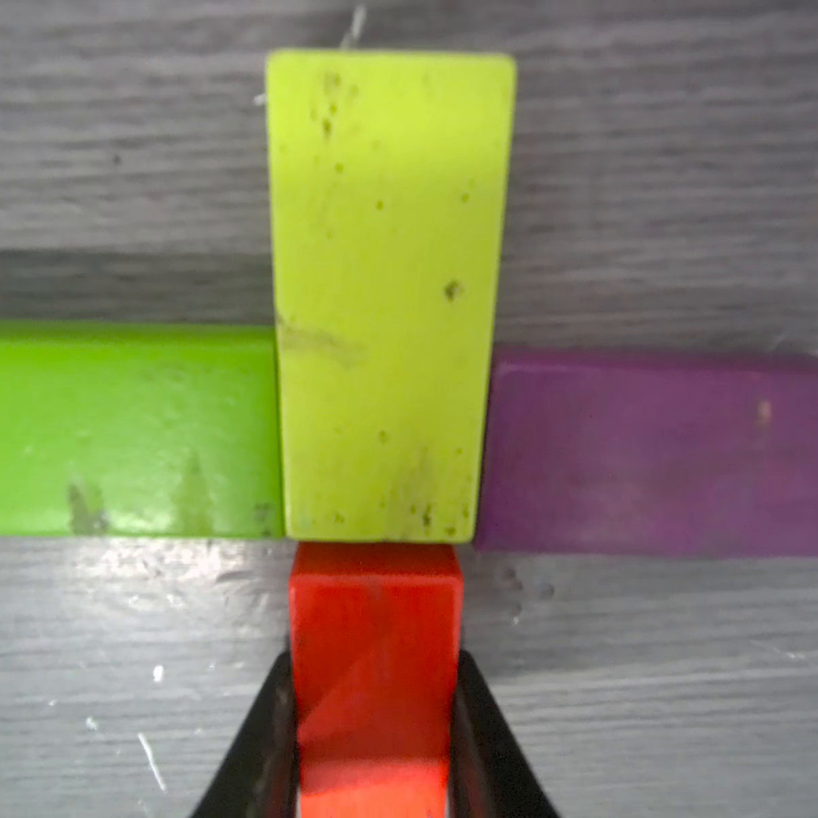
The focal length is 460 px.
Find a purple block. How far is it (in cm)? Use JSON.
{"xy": [683, 461], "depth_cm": 6.7}
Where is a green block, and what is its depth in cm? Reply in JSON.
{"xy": [67, 431], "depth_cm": 6.5}
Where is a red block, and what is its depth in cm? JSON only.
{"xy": [376, 615], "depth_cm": 7.2}
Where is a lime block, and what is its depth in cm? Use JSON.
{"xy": [386, 297], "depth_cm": 5.8}
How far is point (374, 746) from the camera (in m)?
0.079
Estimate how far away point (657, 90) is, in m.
0.062
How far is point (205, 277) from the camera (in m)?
0.070
